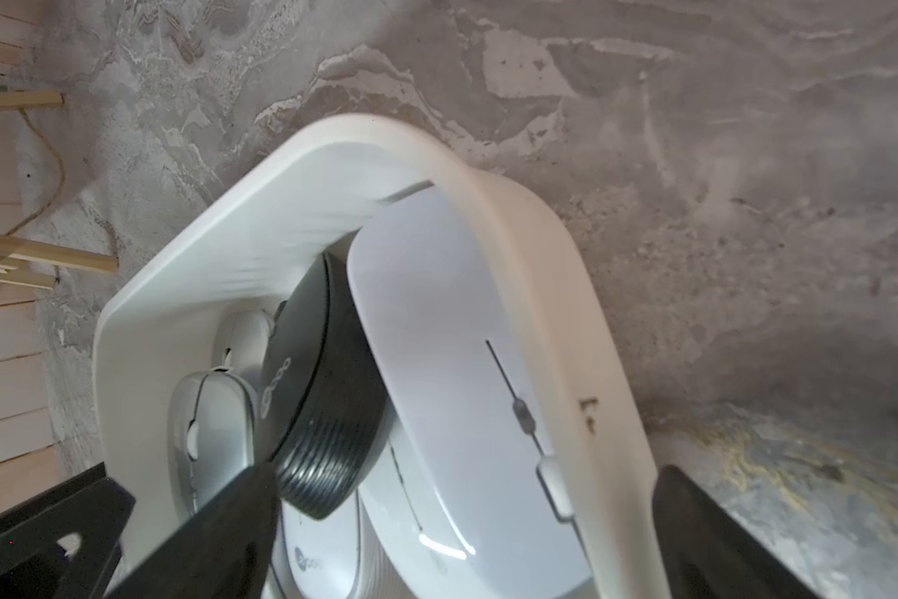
**Camera-to-shallow white plastic storage box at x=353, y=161 range in centimetres? Digits only.**
11.2

**How far does the shallow white plastic storage box sit to either side of the jaws in centimetres?**
left: 3.0

**Tell me whether the hand should shift up or down, as the wrist camera sees it, to point at the shallow white plastic storage box.**
up

